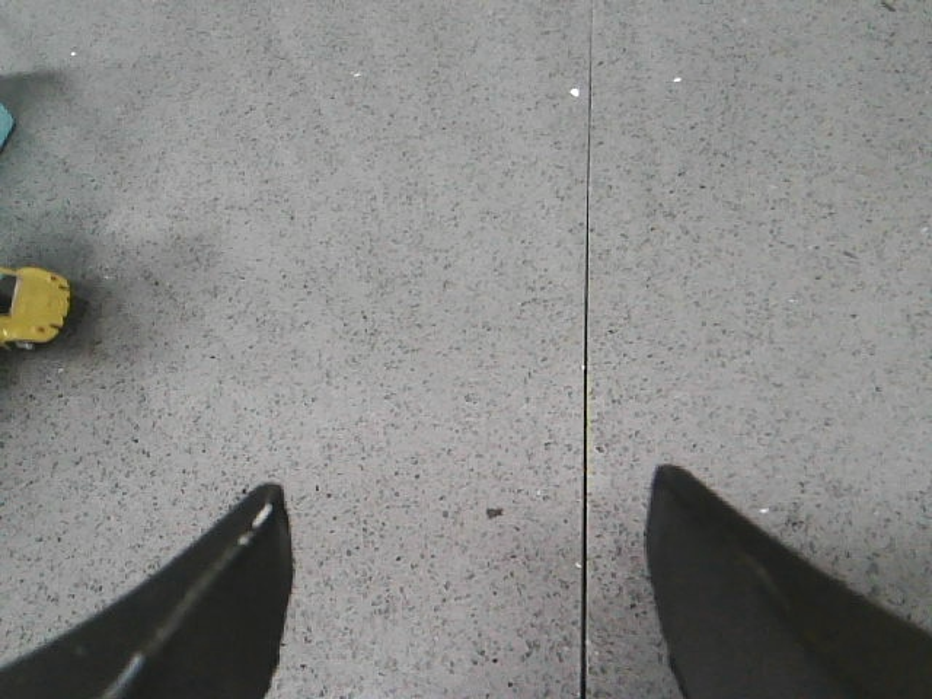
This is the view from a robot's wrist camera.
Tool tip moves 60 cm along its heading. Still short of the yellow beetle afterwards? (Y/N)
N
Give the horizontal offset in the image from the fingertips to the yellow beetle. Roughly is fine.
24 cm left
